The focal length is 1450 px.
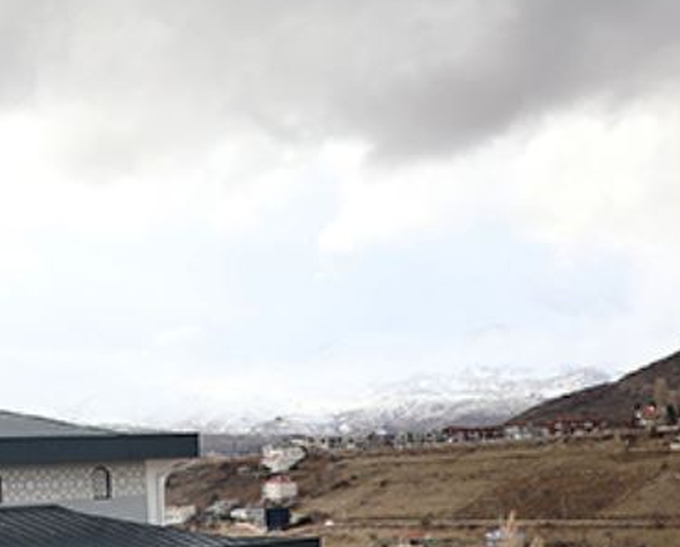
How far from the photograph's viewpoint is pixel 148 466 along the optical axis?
2984cm

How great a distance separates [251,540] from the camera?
27.0 metres

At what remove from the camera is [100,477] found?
28.8 metres

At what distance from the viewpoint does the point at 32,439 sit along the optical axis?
27167 mm

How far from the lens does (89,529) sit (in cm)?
2661

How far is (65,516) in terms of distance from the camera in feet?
88.8

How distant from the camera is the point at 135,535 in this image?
26821 millimetres

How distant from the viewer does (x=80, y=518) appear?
89.0 feet
